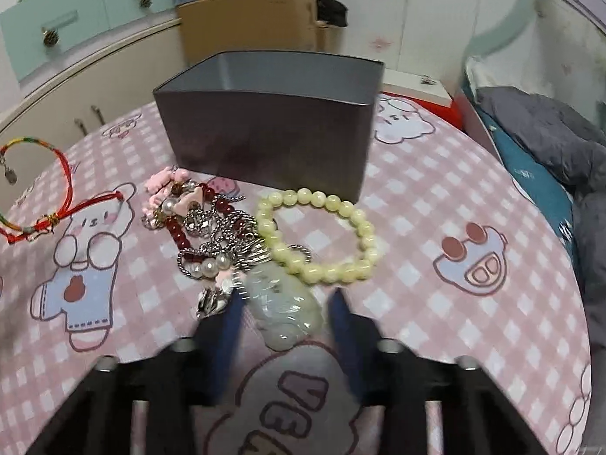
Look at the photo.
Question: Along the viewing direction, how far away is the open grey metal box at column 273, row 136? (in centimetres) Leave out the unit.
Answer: 14.6

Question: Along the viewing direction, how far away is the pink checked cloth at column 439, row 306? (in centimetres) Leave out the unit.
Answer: 11.8

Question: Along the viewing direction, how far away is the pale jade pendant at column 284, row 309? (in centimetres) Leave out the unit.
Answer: 11.6

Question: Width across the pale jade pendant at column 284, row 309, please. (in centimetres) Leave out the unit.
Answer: 2.9

